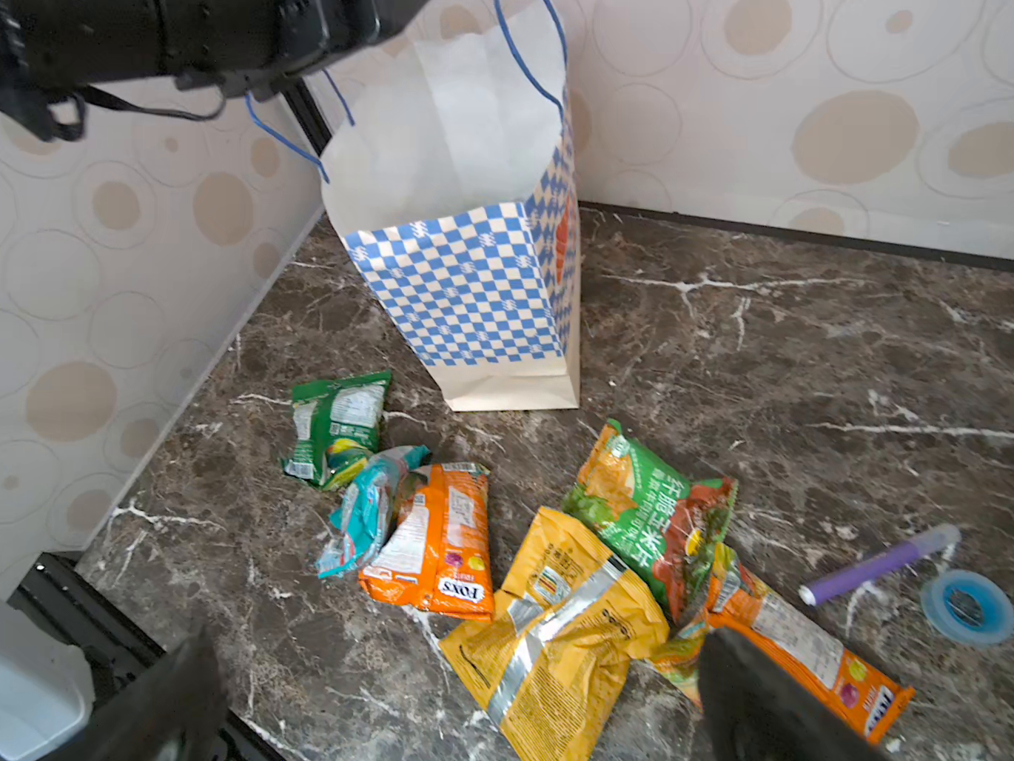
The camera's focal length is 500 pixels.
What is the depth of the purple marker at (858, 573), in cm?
40.7
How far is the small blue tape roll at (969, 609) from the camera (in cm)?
38.0
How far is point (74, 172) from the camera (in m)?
0.605
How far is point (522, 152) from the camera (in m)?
0.556
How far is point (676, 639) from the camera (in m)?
0.420
